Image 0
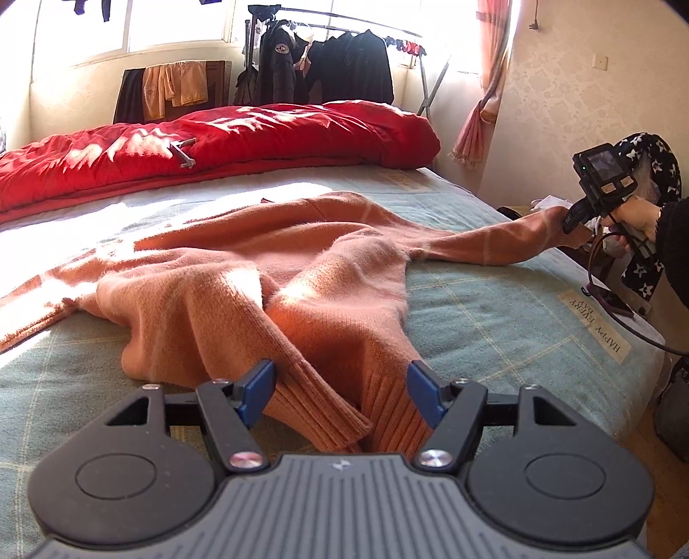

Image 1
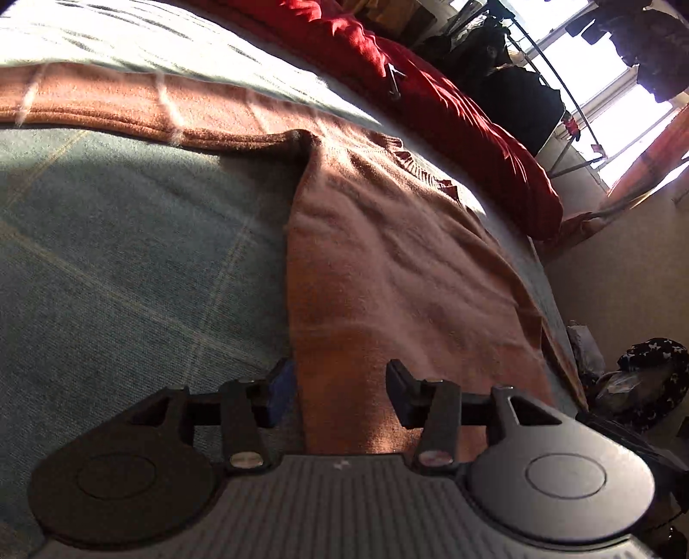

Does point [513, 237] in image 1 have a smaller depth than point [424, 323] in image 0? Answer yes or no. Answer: no
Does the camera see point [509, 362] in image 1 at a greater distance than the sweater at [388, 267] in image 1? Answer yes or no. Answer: yes
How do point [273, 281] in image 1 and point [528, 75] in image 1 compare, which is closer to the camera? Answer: point [273, 281] in image 1
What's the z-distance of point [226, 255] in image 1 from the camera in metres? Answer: 0.202
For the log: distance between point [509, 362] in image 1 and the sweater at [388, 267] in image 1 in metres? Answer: 0.215
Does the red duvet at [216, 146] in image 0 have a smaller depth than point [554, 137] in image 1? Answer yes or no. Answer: yes
